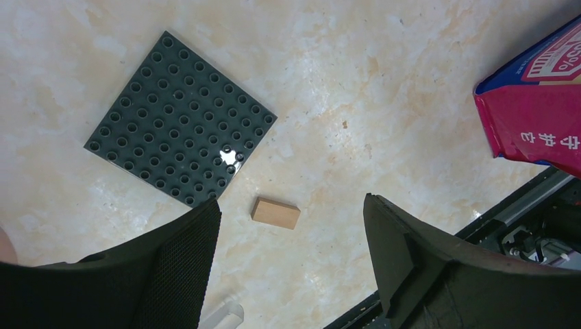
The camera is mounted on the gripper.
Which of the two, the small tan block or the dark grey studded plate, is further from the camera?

The small tan block

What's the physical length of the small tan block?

5.3 centimetres

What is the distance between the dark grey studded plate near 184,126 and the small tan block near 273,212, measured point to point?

12.8 centimetres

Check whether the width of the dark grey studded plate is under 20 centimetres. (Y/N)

Y

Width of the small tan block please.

2.6 centimetres

